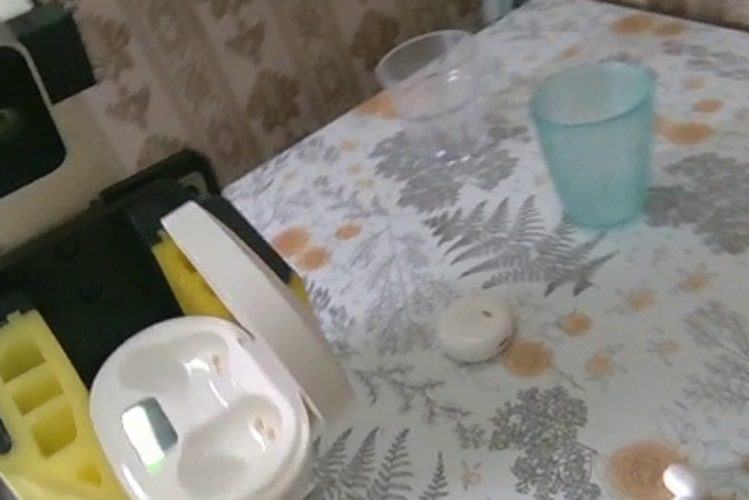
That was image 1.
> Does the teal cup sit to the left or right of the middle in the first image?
right
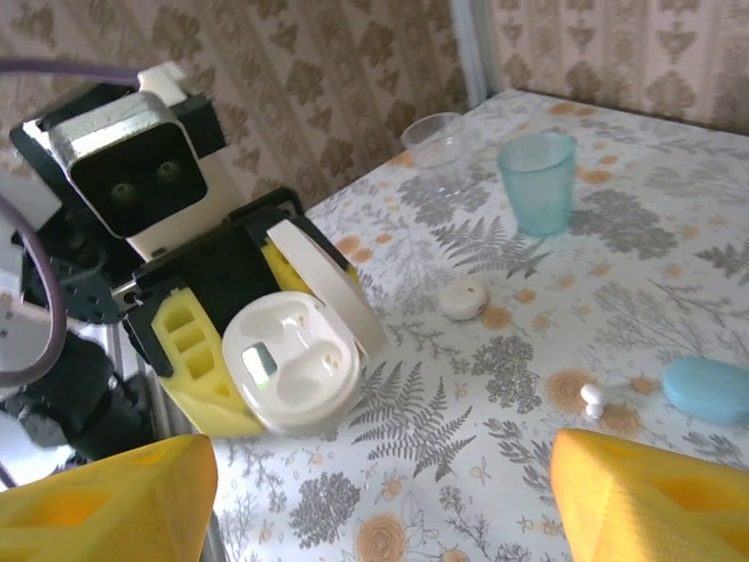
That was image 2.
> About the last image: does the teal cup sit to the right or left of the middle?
right
